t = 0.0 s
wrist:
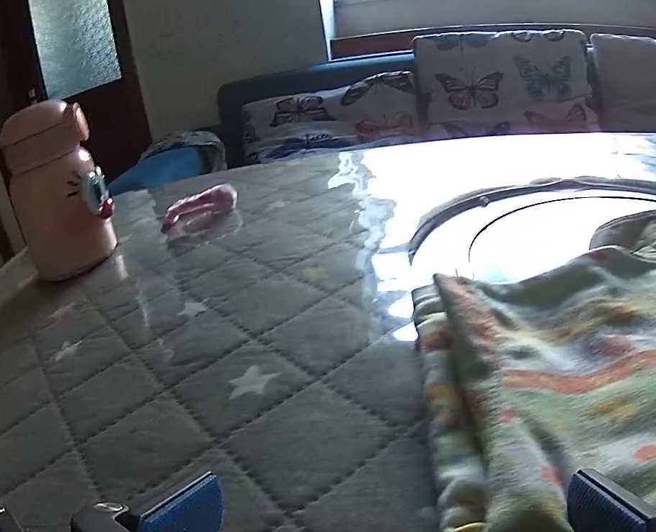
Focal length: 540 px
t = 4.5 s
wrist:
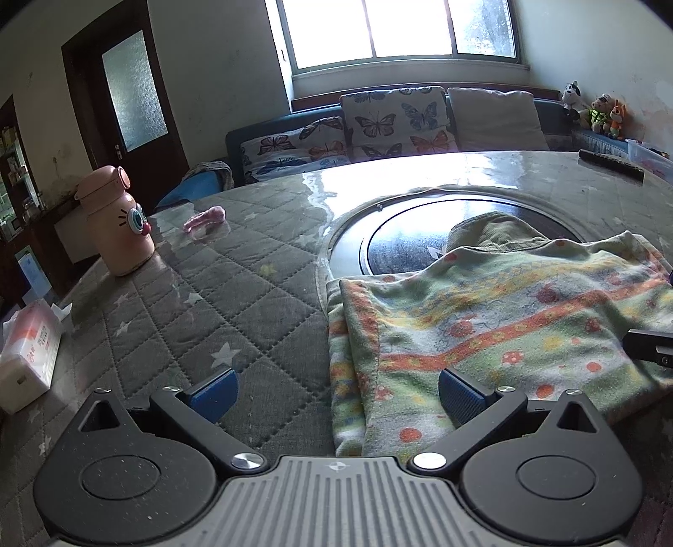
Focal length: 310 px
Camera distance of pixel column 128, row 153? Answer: About 194.1 cm.
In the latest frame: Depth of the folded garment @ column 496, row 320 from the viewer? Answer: It's roughly 17.2 cm from the lens.
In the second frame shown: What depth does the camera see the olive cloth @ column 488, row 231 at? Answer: 25.6 cm, roughly.
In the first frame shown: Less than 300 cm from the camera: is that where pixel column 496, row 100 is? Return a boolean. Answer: true
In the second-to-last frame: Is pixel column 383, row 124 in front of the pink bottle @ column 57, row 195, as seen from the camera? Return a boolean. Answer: false
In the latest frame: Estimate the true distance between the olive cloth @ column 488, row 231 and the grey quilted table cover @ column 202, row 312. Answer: About 26.8 cm apart.
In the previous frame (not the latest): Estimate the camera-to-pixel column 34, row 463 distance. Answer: The depth is 21.7 cm.
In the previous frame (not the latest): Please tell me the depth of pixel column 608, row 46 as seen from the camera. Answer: I'd say 161.1 cm.
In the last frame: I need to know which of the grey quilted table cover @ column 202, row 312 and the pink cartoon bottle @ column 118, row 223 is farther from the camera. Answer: Probably the pink cartoon bottle.
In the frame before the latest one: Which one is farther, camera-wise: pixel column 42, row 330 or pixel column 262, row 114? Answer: Pixel column 262, row 114 is further away.
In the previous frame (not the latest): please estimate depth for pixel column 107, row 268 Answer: Roughly 43.3 cm from the viewpoint.
